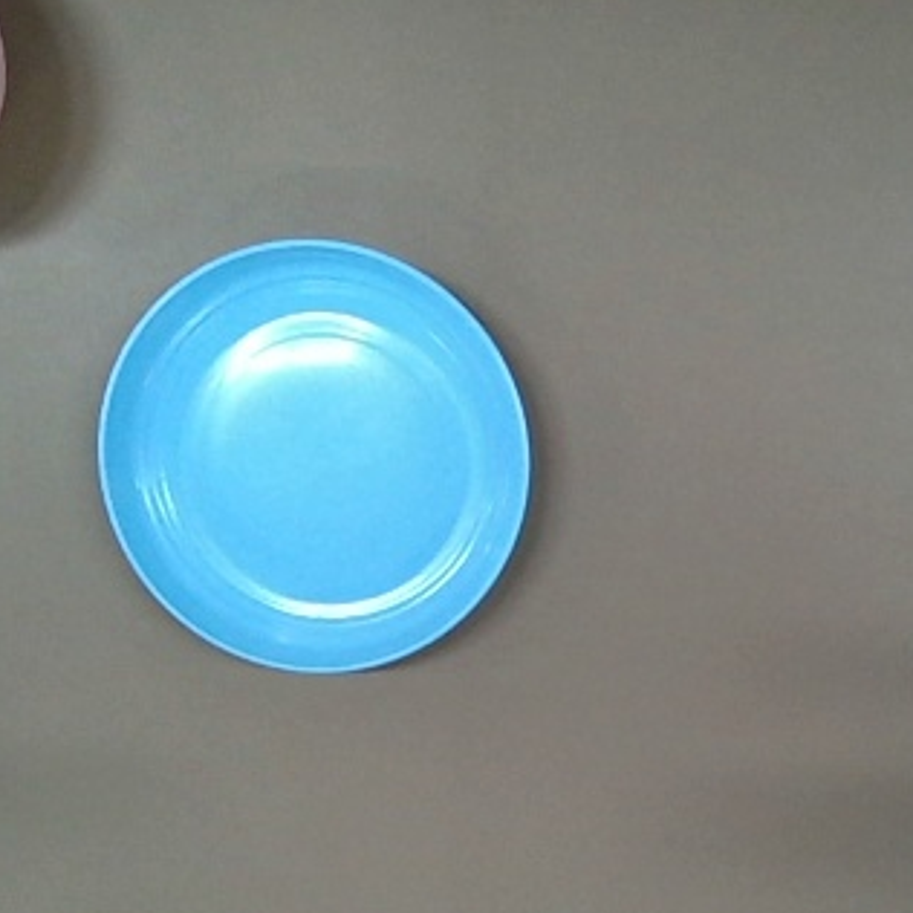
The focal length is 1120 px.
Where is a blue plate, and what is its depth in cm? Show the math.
Location: (313, 434)
Endpoints: (313, 241), (313, 671)
Span in the image = 671 - 241 = 430 px
Real span ≈ 20.1 cm
Depth = focal length × real span / span in the image = 1120 × 20.1 / 430 = 52.4 cm
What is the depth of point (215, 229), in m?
0.52
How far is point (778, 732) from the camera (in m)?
0.56
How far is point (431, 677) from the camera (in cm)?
55.7
